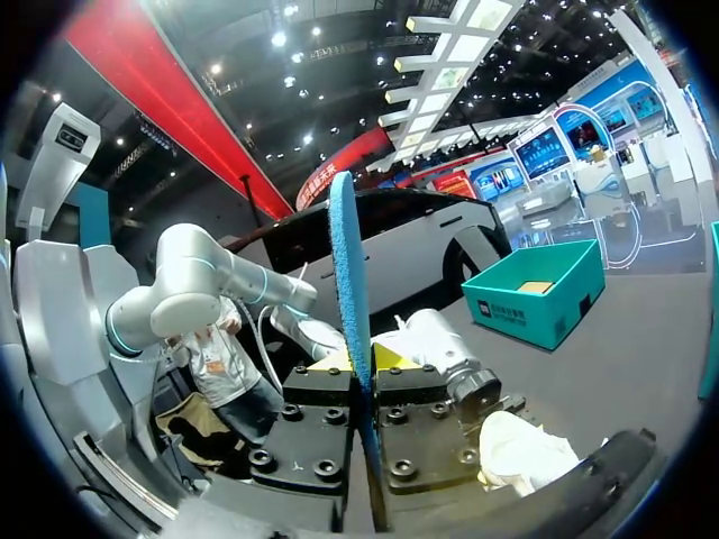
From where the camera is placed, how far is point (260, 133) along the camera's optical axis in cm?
538.2

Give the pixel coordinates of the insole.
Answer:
(346, 271)

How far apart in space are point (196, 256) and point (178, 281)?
0.059m

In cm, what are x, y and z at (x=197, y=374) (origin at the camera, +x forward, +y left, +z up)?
(93.2, 89.6, -62.1)

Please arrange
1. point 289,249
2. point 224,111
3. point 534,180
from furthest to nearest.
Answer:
point 534,180
point 224,111
point 289,249

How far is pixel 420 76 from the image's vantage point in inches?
209.86

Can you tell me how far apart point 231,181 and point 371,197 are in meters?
5.156

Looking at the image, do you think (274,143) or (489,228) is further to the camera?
(274,143)

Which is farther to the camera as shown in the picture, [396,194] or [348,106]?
[348,106]

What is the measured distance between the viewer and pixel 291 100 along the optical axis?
484.4 cm

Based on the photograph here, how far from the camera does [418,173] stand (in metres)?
7.262

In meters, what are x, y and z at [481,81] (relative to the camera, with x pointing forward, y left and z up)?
(5.482, -3.816, 5.792)

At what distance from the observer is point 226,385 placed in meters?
0.981

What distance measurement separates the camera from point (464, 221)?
110.33 inches

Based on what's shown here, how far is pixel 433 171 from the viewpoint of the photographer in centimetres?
720.8

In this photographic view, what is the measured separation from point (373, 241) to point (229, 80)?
5.057 meters

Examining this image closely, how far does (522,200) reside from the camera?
18.027ft

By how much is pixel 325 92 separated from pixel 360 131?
6.233ft
